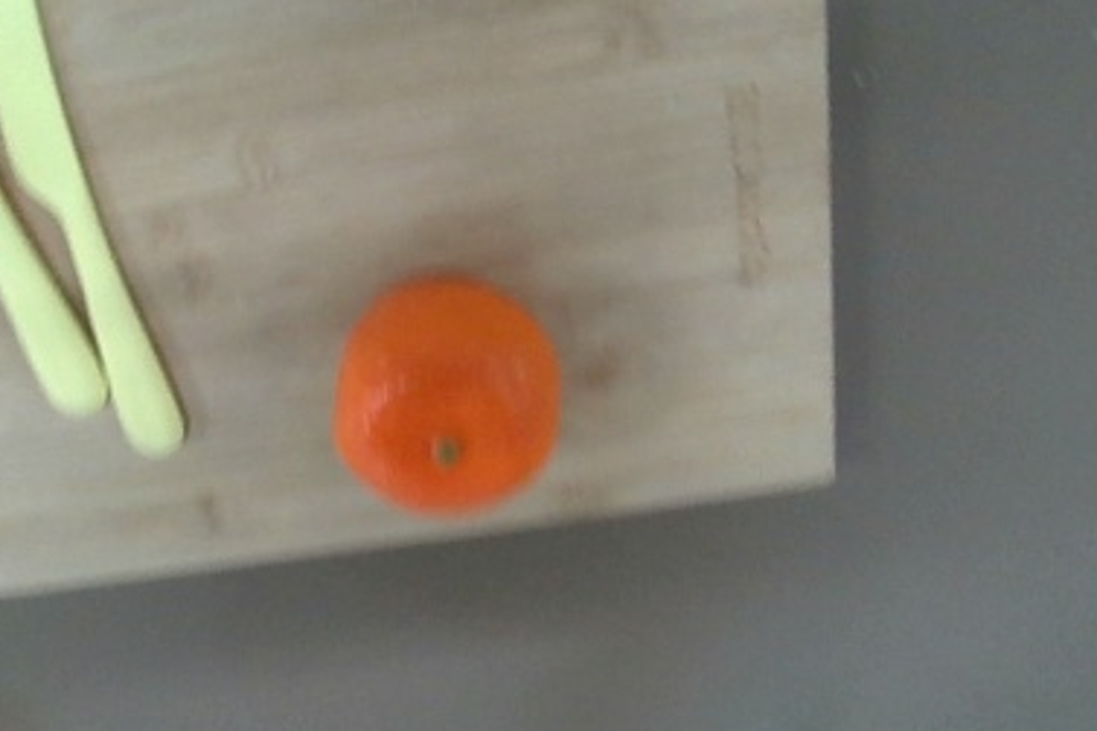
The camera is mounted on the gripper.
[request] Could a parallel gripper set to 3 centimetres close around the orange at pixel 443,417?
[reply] nope
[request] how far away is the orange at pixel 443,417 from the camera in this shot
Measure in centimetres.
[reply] Approximately 33.5 centimetres.
